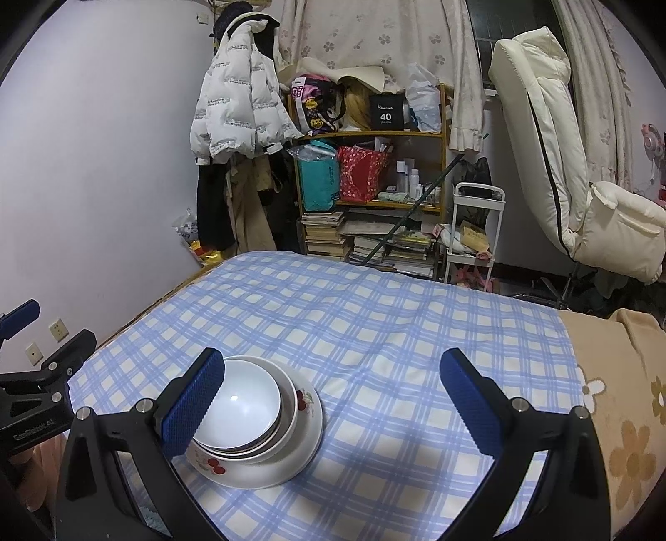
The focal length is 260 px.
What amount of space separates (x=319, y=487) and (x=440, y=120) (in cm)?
115.3

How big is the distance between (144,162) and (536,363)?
1590 millimetres

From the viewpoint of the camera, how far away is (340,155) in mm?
1059

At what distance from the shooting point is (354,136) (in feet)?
3.30

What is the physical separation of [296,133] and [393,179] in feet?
1.67

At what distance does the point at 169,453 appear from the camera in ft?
0.17

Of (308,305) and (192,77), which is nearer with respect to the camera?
(308,305)

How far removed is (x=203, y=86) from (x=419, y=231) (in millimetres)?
1214

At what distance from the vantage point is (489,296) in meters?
0.49

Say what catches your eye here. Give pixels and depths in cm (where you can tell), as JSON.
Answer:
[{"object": "tan flowered blanket", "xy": [624, 416]}, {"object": "cherry-printed bowl", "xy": [303, 399], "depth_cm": 29.9}, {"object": "white recliner chair", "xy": [553, 166]}, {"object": "bed", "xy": [416, 333], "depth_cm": 40.8}, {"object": "wide white plate", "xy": [291, 453], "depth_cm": 23.9}, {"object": "plain white bowl", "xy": [246, 403], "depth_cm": 23.7}]

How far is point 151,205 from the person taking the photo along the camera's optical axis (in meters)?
1.04

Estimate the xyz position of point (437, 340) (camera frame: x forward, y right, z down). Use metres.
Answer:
(0.391, 0.174, 0.107)

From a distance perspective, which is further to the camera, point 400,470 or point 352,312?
point 352,312

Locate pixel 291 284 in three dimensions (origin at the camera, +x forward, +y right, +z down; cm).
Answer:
(56.8, -9.1, 1.9)

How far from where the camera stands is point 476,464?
0.667 feet

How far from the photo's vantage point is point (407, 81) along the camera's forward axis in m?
0.82

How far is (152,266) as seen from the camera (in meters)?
1.12

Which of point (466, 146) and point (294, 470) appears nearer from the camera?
point (294, 470)
